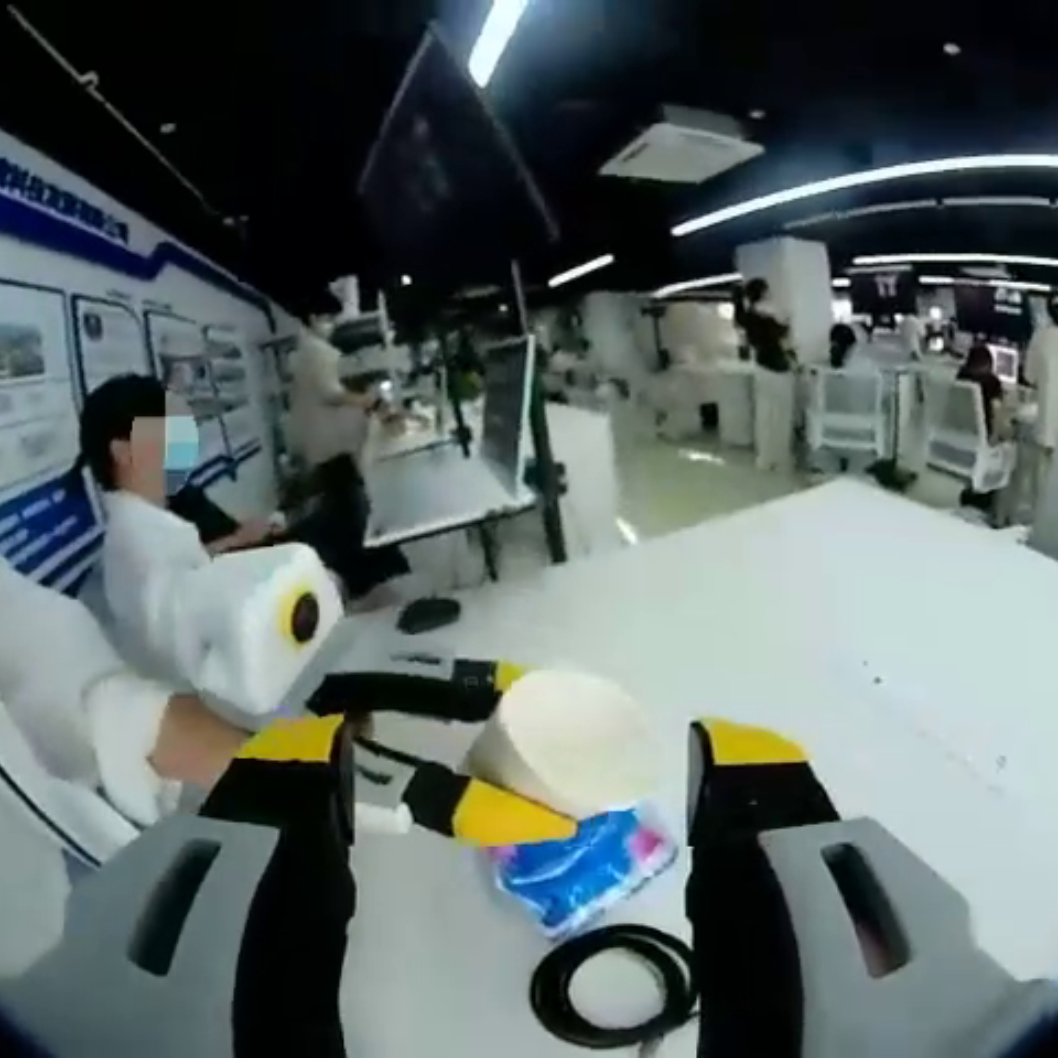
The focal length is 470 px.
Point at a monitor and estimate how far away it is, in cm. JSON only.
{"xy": [512, 358], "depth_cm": 74.3}
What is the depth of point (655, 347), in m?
4.995
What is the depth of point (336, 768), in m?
0.079
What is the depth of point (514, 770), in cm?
15.7
